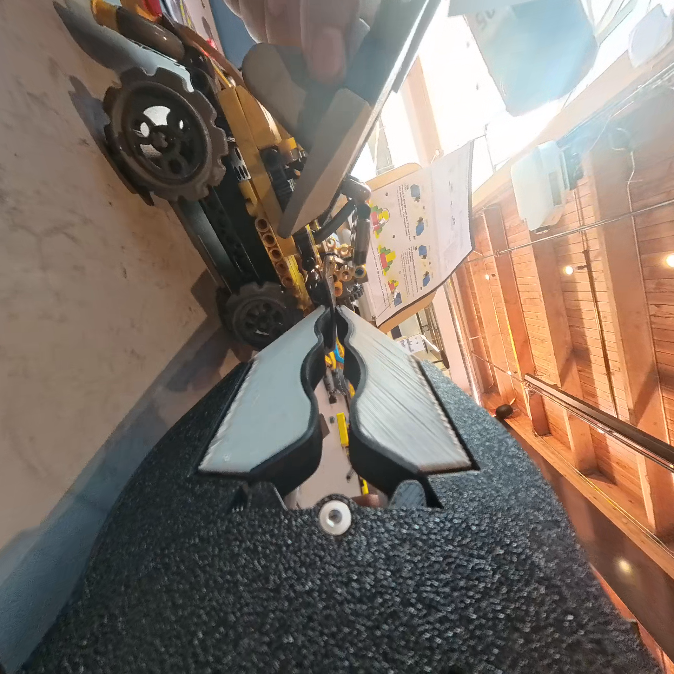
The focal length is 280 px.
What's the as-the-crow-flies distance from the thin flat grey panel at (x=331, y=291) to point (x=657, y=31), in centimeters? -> They're about 309.0 centimeters apart.
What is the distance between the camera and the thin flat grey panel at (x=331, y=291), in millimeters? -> Roughly 147 millimeters.
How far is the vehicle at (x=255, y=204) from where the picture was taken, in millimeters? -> The camera is 133 millimeters from the vehicle at (x=255, y=204).
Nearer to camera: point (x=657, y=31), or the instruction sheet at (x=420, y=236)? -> The instruction sheet at (x=420, y=236) is nearer.
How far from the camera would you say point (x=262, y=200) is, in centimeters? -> Depth: 13.3 centimeters.
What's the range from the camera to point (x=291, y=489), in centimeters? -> About 7.3 centimeters.
